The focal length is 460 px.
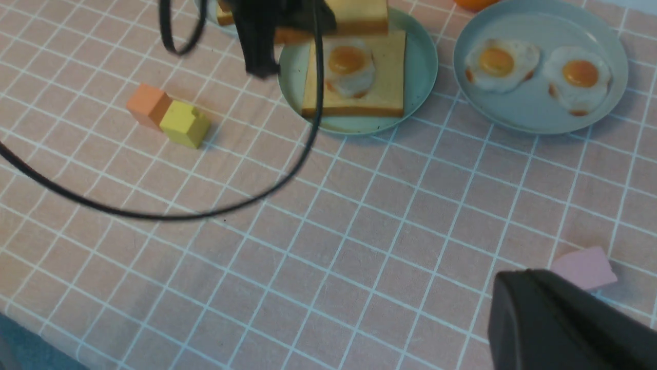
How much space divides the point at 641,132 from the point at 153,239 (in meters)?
0.53

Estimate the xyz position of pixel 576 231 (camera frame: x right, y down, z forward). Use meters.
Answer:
(0.233, 0.037, 0.459)

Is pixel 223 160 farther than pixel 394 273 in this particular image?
Yes

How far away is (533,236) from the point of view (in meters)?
0.46

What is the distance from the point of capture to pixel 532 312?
85mm

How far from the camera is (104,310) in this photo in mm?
473

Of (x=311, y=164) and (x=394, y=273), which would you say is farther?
(x=311, y=164)

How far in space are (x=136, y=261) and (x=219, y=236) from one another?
9.1cm

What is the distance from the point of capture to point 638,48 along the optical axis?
53.9 cm

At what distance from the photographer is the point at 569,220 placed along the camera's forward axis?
464 millimetres

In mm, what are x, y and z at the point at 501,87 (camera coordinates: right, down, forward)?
(183, -120, 527)

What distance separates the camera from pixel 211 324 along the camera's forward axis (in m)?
0.46

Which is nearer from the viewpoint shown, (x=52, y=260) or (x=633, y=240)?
(x=633, y=240)

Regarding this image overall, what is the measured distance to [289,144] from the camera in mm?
532

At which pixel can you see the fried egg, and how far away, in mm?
[349, 63], 532 mm

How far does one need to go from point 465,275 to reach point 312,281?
149 mm

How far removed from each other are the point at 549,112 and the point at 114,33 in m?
0.56

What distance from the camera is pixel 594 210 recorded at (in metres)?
0.47
